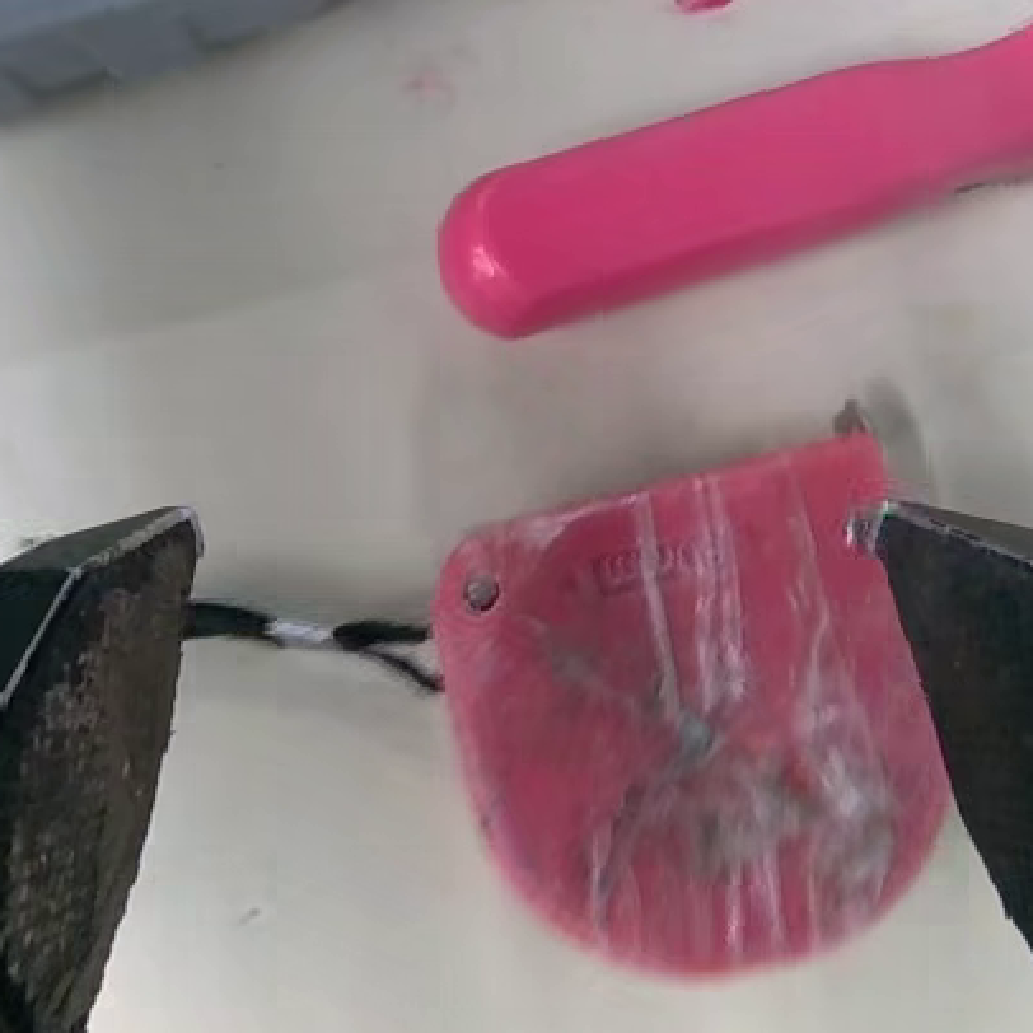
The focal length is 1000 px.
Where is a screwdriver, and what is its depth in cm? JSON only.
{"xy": [601, 225], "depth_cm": 12.6}
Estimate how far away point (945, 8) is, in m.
0.143
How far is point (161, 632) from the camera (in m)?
0.092
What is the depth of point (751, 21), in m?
0.147
